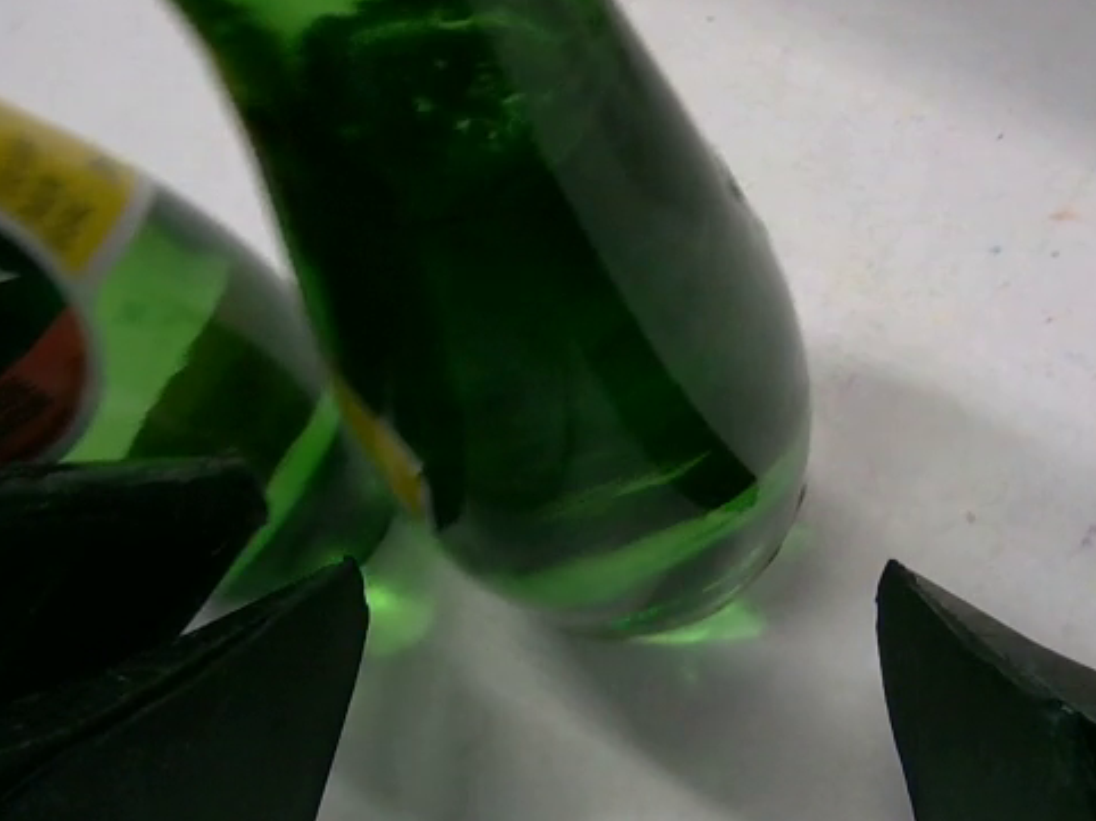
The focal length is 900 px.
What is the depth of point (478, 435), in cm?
8.8
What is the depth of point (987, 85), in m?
0.228
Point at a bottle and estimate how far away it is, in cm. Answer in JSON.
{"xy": [551, 312], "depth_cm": 7.6}
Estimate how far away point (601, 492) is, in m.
0.099
